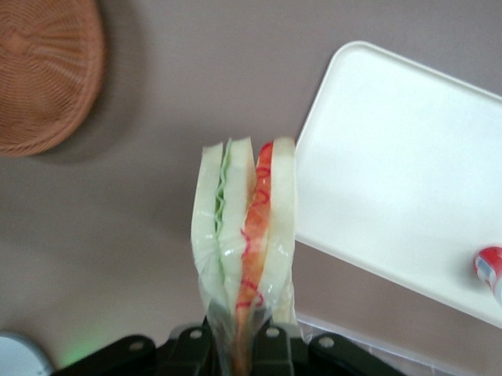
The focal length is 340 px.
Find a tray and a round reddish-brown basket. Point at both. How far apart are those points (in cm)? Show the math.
Tray: pixel (415, 173), depth ~ 42.7 cm
Round reddish-brown basket: pixel (40, 49), depth ~ 45.4 cm
Offset across the image ~ 51.7 cm
Depth offset = 45.4 - 42.7 = 2.7 cm
Distance = sqrt(offset across the image**2 + depth offset**2) = sqrt(51.7**2 + 2.7**2) = 51.8 cm
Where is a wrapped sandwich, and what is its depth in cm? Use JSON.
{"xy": [246, 226], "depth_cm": 14.0}
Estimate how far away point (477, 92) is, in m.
0.400
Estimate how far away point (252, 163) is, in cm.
16.9
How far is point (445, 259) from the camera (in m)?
0.442
